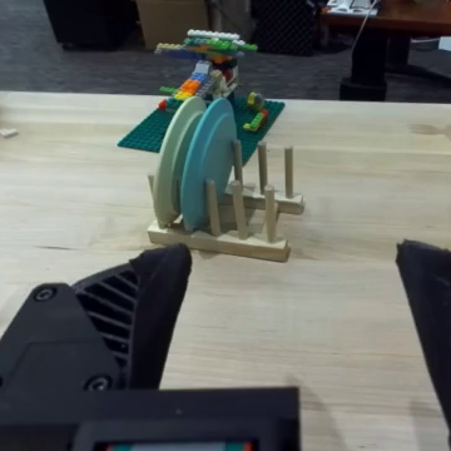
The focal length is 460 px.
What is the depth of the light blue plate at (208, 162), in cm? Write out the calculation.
Real size ≈ 11.3 cm
Edge pixels: (191, 229), (226, 99)
Apparent size = sqrt((226 - 191)^2 + (229 - 99)^2) = 135 px
Distance from the camera = focal length * real size / apparent size = 460 * 11.3 / 135 = 38.5 cm
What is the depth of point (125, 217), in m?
0.45
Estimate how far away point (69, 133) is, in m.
0.57
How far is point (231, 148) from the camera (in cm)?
41.3
